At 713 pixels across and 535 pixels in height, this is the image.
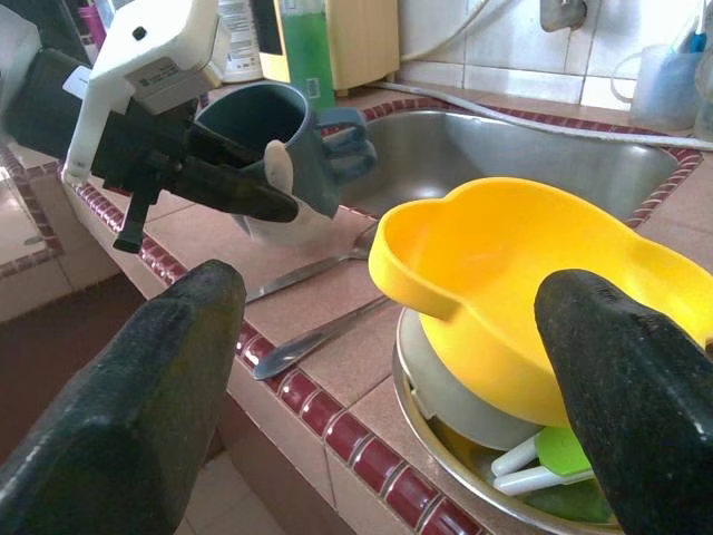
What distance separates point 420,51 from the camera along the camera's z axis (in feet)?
2.48

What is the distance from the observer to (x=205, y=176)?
23.4 cm

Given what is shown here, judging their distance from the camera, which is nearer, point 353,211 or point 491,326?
point 491,326

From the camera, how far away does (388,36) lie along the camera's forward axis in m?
0.73

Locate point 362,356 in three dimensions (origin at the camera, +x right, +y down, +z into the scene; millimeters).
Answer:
(3, 54, 247)

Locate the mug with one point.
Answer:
(284,138)

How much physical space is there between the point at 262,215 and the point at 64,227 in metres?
0.49

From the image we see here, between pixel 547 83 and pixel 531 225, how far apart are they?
1.687ft

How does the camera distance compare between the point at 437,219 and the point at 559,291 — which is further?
the point at 437,219

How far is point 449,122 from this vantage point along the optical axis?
67.0 centimetres

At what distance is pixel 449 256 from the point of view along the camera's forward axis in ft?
0.66

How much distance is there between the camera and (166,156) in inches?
8.60

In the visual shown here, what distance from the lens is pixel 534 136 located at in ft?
1.91

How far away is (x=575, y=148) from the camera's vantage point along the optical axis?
21.53 inches

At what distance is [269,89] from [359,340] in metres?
0.17

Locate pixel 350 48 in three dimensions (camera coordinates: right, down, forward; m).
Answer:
(-0.010, -0.318, 0.678)

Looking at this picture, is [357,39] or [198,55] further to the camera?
[357,39]

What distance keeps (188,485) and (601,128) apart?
0.58 meters
